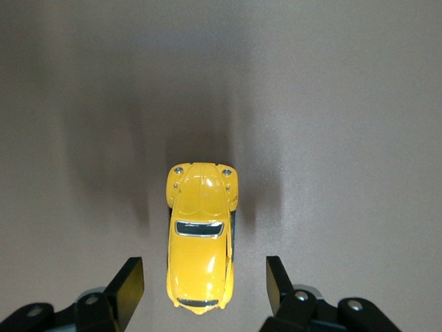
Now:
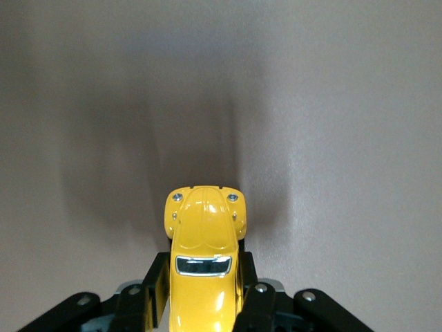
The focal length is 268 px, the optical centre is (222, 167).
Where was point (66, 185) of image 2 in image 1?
[77, 170]
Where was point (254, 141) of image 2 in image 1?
[249, 131]
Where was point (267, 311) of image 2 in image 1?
on the gripper
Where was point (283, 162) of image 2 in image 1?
[274, 150]
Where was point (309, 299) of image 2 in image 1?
on the gripper
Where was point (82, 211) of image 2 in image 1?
[91, 195]
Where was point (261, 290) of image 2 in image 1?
on the gripper
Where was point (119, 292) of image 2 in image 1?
on the gripper
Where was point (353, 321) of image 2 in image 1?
on the gripper
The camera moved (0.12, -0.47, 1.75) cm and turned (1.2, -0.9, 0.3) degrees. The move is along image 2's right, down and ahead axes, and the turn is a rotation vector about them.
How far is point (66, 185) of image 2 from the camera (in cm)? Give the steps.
Match in image 1: (77, 170)
Lens distortion: small
Corrected for the turn = (77, 170) rotated by (-1.2, 0.9, -0.3) degrees = (82, 176)
Parallax in x = 82 - 66 = 16 px
Pixels from centre = 82 - 222 = -140 px
Depth = (focal length * move right - pixels from centre * move ahead) / parallax = (268 * 0.12 - (-140) * 1.75) / 16 = (32.16 - (-245)) / 16 = 277.16 / 16 = 17.3 cm
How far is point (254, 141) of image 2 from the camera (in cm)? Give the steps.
Match in image 1: (249, 131)
Lens distortion: small
Corrected for the turn = (249, 131) rotated by (-1.2, 0.9, -0.3) degrees = (253, 136)
Parallax in y = 136 - 141 = -5 px, too small to triangulate
Depth ≈ 16.2 cm
